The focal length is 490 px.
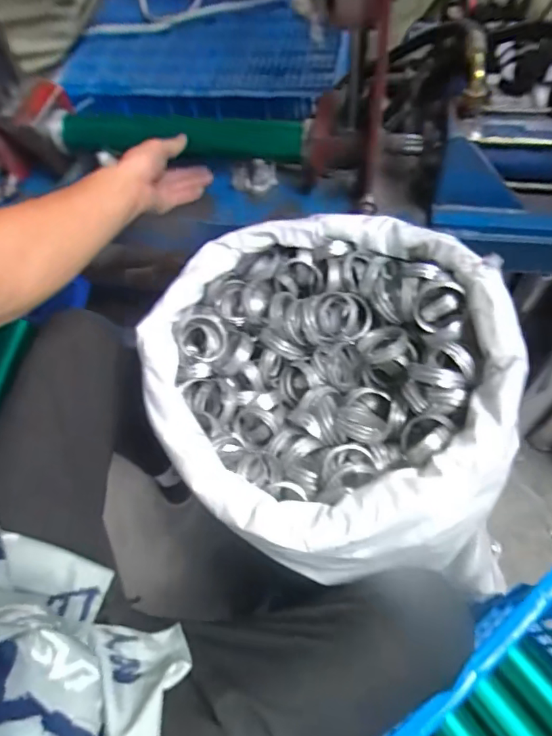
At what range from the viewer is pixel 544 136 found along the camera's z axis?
548 mm

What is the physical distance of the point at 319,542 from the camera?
0.415 meters

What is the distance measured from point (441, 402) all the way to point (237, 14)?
125.5 centimetres

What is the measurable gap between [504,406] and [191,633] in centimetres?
37.6

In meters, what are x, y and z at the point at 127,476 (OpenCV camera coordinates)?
(-0.279, 0.204, 0.920)

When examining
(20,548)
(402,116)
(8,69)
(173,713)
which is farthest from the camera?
(402,116)

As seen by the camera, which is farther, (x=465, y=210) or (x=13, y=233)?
(x=465, y=210)

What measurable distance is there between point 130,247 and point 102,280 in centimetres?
10.5

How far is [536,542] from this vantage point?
879 mm

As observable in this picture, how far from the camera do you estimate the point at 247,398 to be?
558mm

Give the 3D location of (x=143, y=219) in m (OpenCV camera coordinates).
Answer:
(-0.178, -0.200, 0.659)

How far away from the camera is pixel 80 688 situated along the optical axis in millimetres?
330

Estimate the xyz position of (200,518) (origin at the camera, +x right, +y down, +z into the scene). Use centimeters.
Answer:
(-14.4, 28.8, 93.4)

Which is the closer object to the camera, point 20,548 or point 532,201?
point 20,548

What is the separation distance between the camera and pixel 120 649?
1.481 feet

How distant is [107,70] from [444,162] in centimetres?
99.6

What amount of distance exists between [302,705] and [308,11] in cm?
62.6

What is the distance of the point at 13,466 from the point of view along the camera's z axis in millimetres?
554

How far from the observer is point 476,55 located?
1.715 feet

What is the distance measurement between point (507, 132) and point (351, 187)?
0.681ft

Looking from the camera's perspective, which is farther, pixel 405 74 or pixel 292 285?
pixel 405 74

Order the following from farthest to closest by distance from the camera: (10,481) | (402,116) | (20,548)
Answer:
(402,116) → (10,481) → (20,548)

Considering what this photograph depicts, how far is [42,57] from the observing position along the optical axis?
1.245 meters
